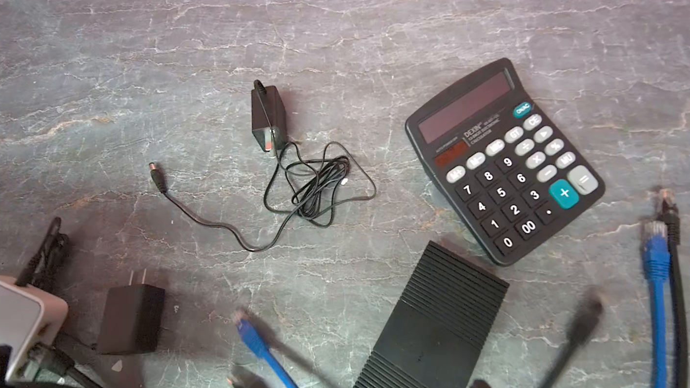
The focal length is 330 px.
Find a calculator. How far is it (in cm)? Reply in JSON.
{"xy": [503, 157], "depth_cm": 28.5}
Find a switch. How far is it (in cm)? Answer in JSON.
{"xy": [427, 364], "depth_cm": 22.7}
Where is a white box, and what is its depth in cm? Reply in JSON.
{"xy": [1, 315], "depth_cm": 25.2}
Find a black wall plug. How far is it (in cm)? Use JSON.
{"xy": [131, 319], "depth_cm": 25.9}
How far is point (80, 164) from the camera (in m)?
0.358
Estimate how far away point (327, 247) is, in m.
0.295
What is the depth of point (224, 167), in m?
0.338
